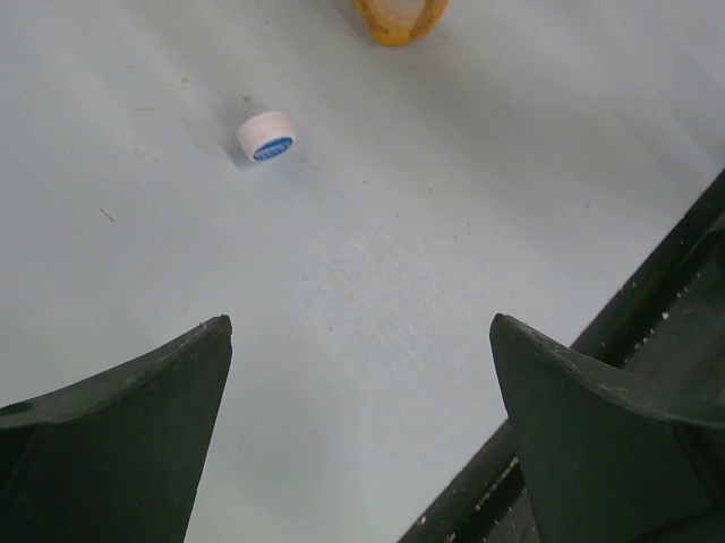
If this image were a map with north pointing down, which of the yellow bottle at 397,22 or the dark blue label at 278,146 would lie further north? The dark blue label
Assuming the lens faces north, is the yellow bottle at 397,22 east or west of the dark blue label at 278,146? East
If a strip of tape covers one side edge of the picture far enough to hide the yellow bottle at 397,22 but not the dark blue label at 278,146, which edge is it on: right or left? Right
